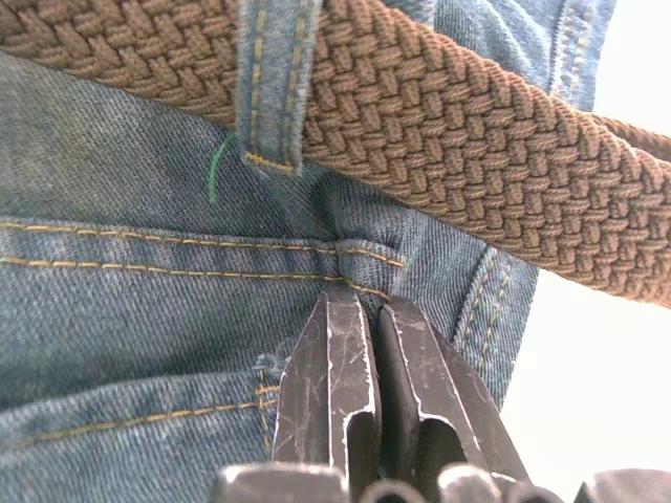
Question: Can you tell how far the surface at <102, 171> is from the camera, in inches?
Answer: approximately 3.6 inches

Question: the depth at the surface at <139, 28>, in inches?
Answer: approximately 2.8 inches

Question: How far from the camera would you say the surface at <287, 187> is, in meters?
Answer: approximately 0.097 meters

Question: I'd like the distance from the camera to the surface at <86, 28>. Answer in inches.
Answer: approximately 2.8 inches

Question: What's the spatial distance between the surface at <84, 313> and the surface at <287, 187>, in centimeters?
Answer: approximately 5.1 centimeters

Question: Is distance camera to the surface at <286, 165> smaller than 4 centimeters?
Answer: no

